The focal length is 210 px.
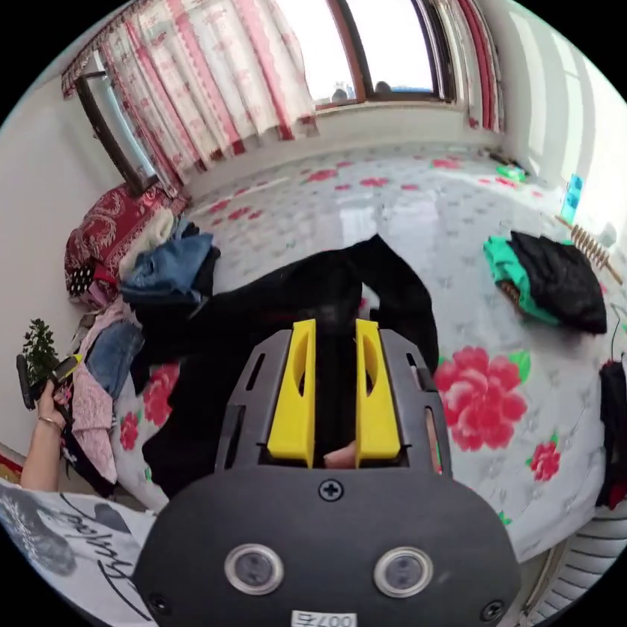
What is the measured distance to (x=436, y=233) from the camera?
24.06 inches

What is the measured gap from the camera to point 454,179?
86.1cm

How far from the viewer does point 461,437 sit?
0.273m

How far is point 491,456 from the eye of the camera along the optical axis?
23.0 cm

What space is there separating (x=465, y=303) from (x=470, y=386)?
212 millimetres

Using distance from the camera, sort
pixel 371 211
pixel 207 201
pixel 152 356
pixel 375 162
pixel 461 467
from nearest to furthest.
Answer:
pixel 461 467
pixel 152 356
pixel 371 211
pixel 375 162
pixel 207 201

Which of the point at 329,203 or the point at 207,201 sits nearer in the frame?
the point at 329,203

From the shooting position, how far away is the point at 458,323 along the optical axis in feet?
1.339

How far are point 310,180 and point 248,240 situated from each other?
26.34 inches

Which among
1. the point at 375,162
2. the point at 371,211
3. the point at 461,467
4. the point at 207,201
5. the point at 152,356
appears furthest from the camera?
the point at 207,201

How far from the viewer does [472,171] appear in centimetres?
90.8

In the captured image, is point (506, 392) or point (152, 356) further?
point (152, 356)

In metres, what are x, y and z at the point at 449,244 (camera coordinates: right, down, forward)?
(0.424, -0.225, 0.564)

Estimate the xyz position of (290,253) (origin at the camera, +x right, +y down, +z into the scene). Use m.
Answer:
(-0.083, -0.213, 0.731)

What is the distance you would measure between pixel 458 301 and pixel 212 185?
2134mm

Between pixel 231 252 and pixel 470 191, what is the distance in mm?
1177

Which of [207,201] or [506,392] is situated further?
[207,201]

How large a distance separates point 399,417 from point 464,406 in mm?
374

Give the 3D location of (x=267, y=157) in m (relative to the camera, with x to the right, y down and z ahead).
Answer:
(-0.393, -1.309, 1.486)

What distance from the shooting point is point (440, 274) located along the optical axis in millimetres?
504

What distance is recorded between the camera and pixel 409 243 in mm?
609

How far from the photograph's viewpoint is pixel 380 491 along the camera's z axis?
4.0cm

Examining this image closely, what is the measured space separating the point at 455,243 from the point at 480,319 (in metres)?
0.300
